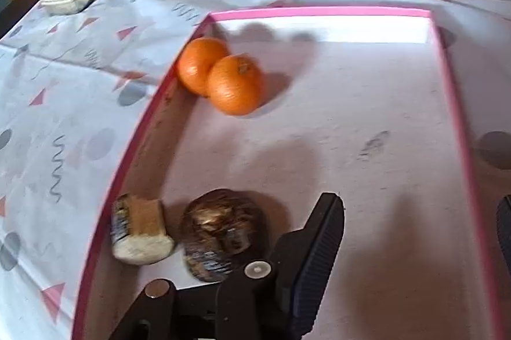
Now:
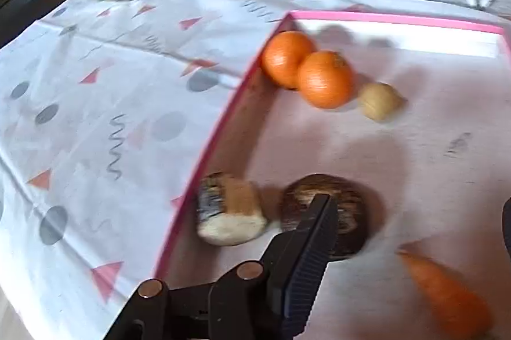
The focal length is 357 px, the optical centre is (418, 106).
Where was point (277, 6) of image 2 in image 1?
[205, 7]
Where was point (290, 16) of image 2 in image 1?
[210, 18]
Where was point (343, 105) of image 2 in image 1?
[255, 111]
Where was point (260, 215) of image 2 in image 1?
[165, 235]
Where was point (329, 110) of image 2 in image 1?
[241, 117]
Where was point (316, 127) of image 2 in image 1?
[229, 136]
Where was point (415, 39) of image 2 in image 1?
[339, 30]
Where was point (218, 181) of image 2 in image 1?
[124, 204]
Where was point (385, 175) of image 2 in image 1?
[292, 184]
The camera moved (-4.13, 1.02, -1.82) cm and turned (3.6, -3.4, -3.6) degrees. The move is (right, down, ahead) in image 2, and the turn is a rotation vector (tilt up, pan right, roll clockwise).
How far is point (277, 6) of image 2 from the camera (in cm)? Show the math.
Same point in image 1: (205, 7)
Lens distortion: too large to triangulate
Estimated depth ~ 32.5 cm
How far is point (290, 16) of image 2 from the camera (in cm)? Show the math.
Same point in image 1: (210, 18)
Lens distortion: too large to triangulate
Estimated depth ~ 27.8 cm
